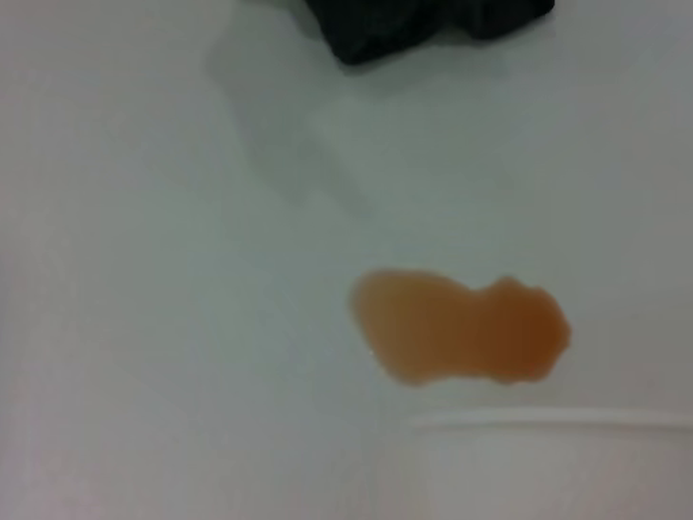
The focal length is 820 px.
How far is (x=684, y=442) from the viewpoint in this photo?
23.2cm

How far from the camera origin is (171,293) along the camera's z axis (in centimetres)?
23.7

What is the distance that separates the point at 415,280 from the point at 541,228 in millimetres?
45

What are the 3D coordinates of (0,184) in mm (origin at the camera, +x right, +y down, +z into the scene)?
(-101, -22, 246)

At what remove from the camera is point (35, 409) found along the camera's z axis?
221 millimetres

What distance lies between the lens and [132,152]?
254 mm

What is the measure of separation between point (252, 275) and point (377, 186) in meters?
0.049

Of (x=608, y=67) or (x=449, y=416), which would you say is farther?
(x=608, y=67)

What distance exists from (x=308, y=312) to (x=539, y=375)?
6.9 centimetres

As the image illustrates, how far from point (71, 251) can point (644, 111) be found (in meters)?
0.189

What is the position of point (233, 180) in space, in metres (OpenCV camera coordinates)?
(-0.034, -0.024, 0.253)

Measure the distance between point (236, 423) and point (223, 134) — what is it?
0.091m

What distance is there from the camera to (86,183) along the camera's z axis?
248 mm

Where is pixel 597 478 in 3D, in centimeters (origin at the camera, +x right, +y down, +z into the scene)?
(6.9, 6.0, 22.5)

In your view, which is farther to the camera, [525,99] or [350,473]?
[525,99]

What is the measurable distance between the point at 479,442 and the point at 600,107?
123mm

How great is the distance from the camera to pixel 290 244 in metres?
0.246

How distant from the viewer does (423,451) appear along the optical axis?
22.5 cm

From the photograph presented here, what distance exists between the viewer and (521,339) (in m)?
0.240

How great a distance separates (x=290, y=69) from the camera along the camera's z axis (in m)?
0.272

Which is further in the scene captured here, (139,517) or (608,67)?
(608,67)
